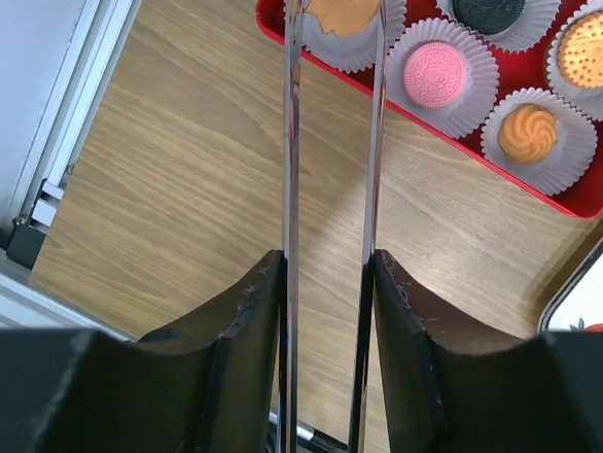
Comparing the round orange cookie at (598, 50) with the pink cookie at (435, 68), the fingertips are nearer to the pink cookie.
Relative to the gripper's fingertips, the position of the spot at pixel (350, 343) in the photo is lower.
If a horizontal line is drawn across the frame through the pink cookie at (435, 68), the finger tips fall below it.
